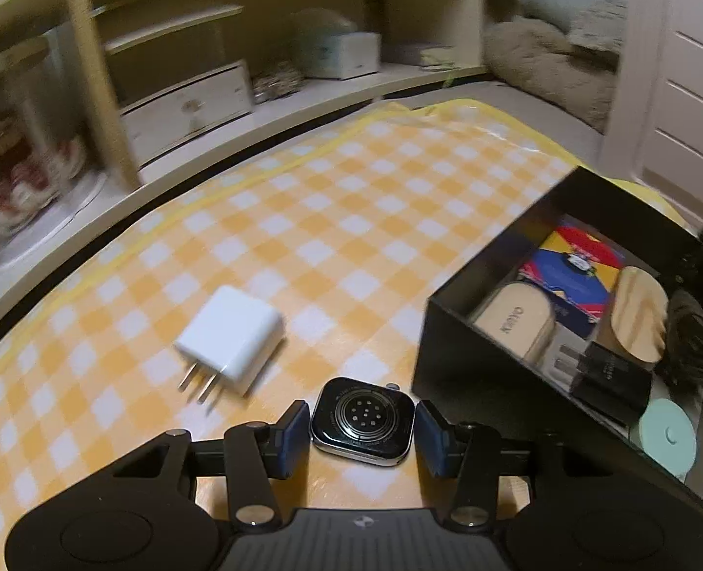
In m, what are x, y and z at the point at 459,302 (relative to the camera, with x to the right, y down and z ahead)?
(0.047, 0.007, 0.155)

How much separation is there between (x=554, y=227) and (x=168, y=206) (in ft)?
0.986

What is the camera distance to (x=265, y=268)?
8.86 inches

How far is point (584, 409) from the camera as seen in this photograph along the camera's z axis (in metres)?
0.095

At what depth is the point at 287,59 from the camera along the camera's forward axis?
574 millimetres

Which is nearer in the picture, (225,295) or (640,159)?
(225,295)

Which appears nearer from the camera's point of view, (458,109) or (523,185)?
(523,185)

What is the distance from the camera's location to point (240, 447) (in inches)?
3.38

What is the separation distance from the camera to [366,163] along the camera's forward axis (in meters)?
0.317

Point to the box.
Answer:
[466, 349]

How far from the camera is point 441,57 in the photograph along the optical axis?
24.25 inches

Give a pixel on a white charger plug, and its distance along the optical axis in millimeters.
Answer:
(231,339), 164 millimeters

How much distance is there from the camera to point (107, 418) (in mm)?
153

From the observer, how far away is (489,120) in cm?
36.4

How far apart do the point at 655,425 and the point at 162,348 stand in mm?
281

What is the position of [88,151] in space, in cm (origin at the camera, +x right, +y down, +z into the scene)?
(-32.2, -17.5, 34.0)

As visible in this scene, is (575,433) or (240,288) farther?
(240,288)

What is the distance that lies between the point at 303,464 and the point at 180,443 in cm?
7.7

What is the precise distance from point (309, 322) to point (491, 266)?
0.102m
